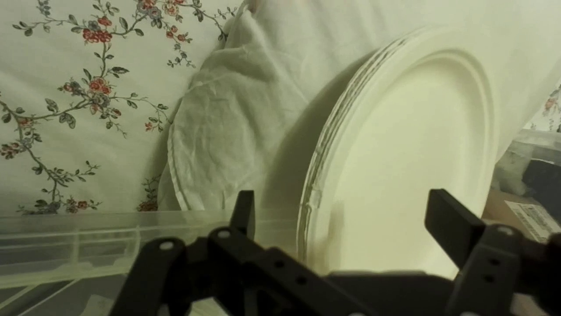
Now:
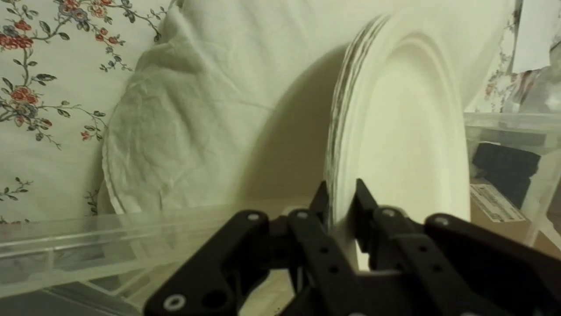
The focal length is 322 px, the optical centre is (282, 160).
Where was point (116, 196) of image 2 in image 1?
[181, 191]
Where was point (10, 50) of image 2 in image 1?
[92, 43]
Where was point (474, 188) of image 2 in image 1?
[522, 208]
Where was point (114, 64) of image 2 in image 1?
[180, 60]
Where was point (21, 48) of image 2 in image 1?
[101, 42]
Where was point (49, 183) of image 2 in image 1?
[113, 168]
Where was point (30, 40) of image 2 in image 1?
[110, 35]
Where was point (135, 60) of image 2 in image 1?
[201, 59]
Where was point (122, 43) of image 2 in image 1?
[189, 40]
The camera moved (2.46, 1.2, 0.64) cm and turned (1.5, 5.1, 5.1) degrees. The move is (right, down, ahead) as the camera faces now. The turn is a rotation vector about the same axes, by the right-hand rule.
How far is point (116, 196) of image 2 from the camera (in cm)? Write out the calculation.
Same point in image 1: (181, 191)
Lens distortion: small
Without the rotation = (181, 191) rotated by (-1.5, -5.1, -5.1) degrees = (152, 211)
Parallax in x = 152 - 116 = 36 px
Pixels from centre = 152 - 282 = -130 px
Depth = (focal length * move right - pixels from centre * move ahead) / parallax = (322 * 2.46 - (-130) * 0.64) / 36 = (792.12 - (-83.2)) / 36 = 875.32 / 36 = 24.3 cm
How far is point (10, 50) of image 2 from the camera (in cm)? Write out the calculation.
Same point in image 1: (92, 43)
Lens distortion: small
Without the rotation = (92, 43) rotated by (-1.5, -5.1, -5.1) degrees = (43, 65)
Parallax in x = 43 - 10 = 33 px
Pixels from centre = 43 - 282 = -239 px
Depth = (focal length * move right - pixels from centre * move ahead) / parallax = (322 * 2.46 - (-239) * 0.64) / 33 = (792.12 - (-152.96)) / 33 = 945.08 / 33 = 28.6 cm
